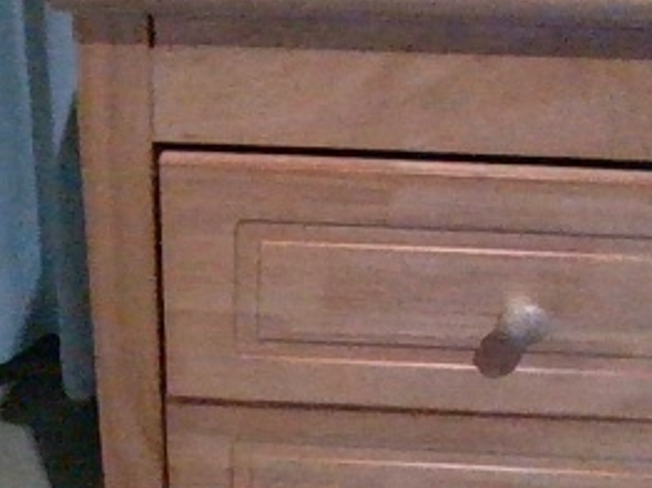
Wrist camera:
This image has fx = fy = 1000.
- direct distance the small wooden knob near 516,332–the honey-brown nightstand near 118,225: 19.8 centimetres
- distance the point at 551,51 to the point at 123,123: 18.5 centimetres
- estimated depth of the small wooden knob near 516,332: 48.9 centimetres
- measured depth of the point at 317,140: 45.4 centimetres
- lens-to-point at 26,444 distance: 84.6 centimetres
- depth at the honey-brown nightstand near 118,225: 46.3 centimetres
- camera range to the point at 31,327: 90.1 centimetres
